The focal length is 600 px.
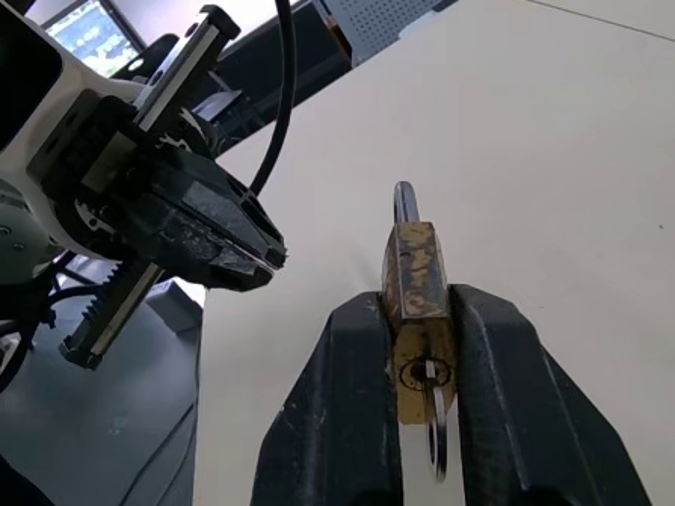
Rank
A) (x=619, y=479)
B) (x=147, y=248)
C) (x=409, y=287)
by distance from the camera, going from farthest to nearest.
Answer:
(x=147, y=248), (x=409, y=287), (x=619, y=479)

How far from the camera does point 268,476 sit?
0.064m

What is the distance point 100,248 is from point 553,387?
167mm

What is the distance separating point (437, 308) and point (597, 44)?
465mm

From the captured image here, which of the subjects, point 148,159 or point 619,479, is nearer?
point 619,479

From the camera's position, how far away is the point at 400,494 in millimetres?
62

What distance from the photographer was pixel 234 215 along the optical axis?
0.167 metres

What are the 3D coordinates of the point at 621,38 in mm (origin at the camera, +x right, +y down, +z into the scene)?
(223, -168, 457)

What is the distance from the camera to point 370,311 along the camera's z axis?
3.54 inches

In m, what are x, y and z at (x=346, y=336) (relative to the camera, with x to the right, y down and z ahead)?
(0.001, 0.011, 0.080)

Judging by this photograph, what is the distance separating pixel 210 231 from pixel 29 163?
64mm

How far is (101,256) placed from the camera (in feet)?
0.658

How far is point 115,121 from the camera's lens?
0.615 ft

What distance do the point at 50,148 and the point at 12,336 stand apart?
19.9cm

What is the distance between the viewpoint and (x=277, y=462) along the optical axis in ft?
0.213

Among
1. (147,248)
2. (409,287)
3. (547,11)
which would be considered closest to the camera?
(409,287)

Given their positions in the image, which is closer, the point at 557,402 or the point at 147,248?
the point at 557,402

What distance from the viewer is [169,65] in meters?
0.192

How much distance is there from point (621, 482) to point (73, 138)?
0.180 m

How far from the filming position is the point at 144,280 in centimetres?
19.5

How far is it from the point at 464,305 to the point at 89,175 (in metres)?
0.141

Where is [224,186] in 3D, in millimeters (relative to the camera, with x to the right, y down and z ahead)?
(-33, -19, 176)
